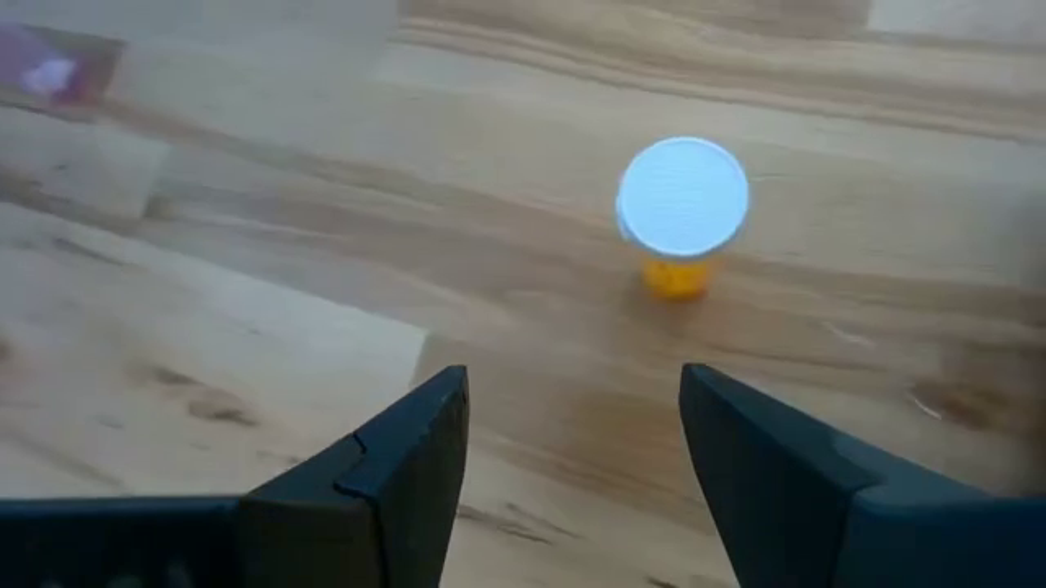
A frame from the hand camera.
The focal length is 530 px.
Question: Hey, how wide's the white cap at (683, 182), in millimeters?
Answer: 27 millimeters

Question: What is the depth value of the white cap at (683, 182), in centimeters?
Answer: 11.3 centimeters

